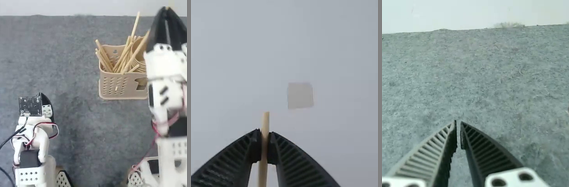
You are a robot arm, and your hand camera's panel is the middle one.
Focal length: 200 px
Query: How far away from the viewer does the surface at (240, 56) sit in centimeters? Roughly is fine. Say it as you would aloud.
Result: forty-six centimetres
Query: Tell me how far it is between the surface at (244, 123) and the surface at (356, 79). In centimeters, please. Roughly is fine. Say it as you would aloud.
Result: twenty-six centimetres
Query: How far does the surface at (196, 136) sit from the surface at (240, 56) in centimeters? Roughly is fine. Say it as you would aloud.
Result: twenty-one centimetres
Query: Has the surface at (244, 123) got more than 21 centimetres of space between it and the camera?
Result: yes
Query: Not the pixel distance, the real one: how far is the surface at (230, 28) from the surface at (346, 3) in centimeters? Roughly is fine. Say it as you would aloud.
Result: twenty-six centimetres
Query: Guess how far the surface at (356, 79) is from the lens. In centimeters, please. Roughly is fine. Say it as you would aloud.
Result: forty-five centimetres
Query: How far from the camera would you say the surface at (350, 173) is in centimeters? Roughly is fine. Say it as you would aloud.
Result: forty-four centimetres
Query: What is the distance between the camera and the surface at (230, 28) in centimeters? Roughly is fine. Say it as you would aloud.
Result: forty-six centimetres
